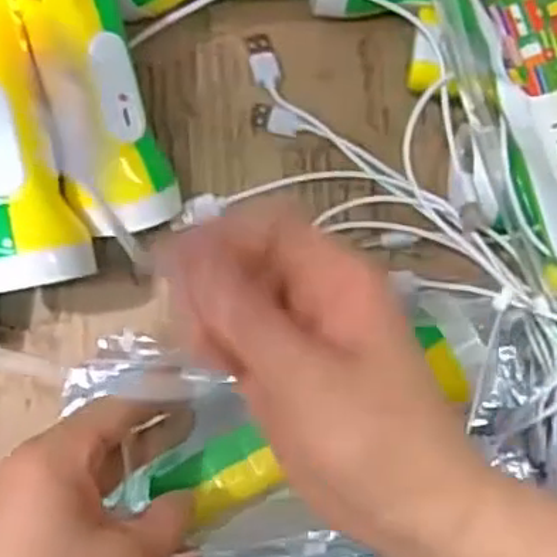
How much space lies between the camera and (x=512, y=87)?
0.349 metres

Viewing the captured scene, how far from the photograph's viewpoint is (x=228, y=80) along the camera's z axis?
1.457 ft

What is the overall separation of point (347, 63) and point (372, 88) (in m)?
0.019

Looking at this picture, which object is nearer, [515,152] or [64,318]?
[515,152]

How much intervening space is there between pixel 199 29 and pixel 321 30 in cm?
6.5

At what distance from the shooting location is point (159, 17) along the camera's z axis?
42.6cm

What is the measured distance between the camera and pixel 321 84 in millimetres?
448

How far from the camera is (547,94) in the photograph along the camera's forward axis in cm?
34.2

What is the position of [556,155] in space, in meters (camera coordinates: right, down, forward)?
(0.125, -0.056, 0.353)

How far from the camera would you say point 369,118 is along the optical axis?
0.443m

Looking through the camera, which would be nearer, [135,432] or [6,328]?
[135,432]

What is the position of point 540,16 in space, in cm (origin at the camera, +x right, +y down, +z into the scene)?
(10.8, -10.9, 32.8)

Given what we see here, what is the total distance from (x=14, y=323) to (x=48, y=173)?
0.297ft

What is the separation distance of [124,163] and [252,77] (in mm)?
88

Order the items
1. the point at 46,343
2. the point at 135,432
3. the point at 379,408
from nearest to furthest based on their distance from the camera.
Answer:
the point at 379,408, the point at 135,432, the point at 46,343

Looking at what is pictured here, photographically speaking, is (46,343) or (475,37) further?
(46,343)

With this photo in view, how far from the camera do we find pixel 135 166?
1.313 ft

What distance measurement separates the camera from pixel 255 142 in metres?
0.441

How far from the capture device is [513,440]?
1.394ft

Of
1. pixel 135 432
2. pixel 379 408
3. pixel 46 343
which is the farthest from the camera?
pixel 46 343

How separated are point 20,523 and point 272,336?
0.370 feet

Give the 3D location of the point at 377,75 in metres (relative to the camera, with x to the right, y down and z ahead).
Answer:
(0.055, -0.110, 0.443)

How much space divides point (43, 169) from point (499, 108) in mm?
209
